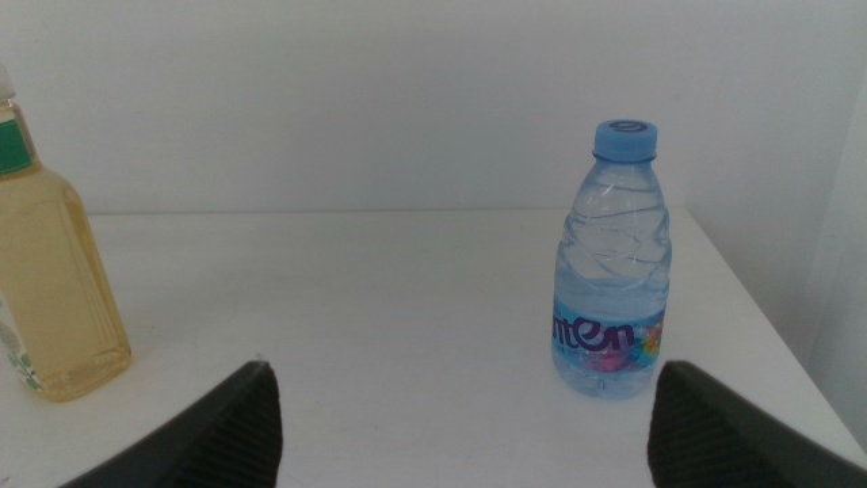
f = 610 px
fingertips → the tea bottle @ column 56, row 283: 34 cm
